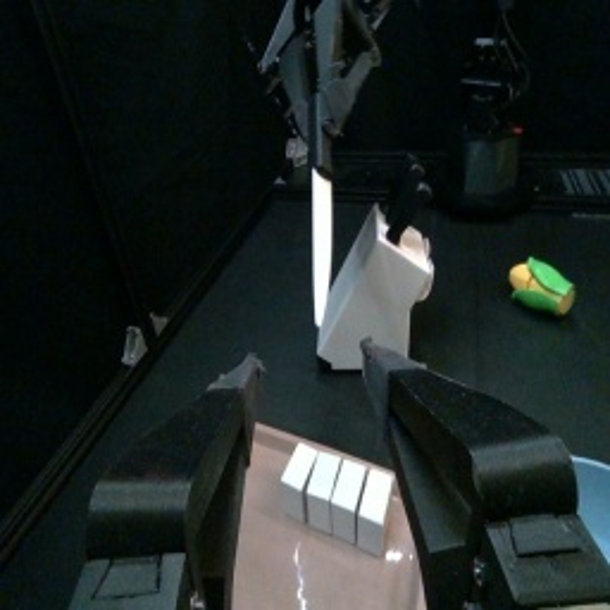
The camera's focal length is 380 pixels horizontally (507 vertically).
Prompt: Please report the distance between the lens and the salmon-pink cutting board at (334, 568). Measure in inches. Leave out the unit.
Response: 11.7

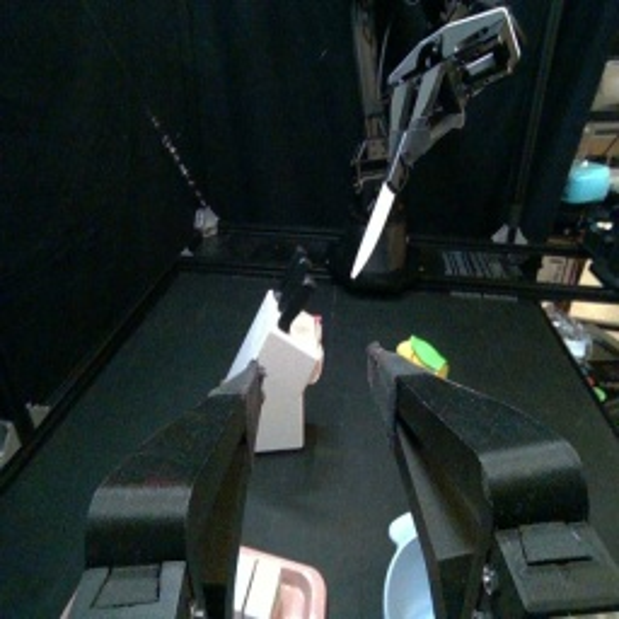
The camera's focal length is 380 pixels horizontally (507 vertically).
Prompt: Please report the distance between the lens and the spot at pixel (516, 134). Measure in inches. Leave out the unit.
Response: 29.8

